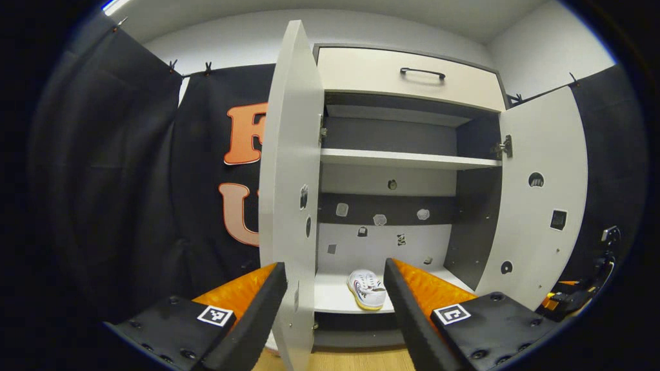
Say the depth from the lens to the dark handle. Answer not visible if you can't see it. 397 mm
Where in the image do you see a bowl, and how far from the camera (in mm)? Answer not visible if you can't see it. not visible
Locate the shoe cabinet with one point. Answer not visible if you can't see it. (410, 158)
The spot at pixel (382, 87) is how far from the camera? 407 mm
